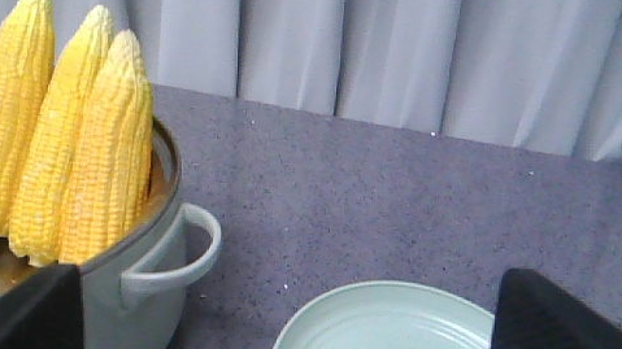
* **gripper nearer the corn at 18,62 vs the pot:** the pot
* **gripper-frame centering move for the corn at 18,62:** left 7.3 inches, down 1.2 inches
